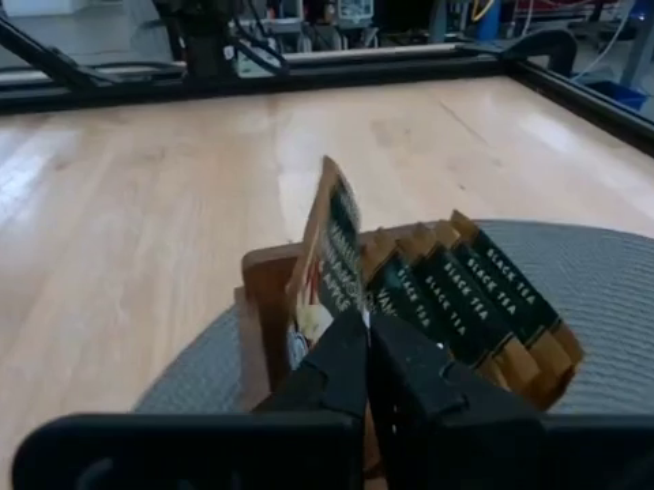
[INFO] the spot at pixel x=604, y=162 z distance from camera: 13.9 in
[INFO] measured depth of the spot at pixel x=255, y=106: 18.8 in
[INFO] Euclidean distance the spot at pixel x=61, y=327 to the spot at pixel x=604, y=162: 15.4 in
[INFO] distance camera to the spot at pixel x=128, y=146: 15.9 in
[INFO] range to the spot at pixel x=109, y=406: 7.3 in
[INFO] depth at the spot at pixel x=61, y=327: 8.7 in
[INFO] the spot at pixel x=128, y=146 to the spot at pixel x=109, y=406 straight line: 11.2 in
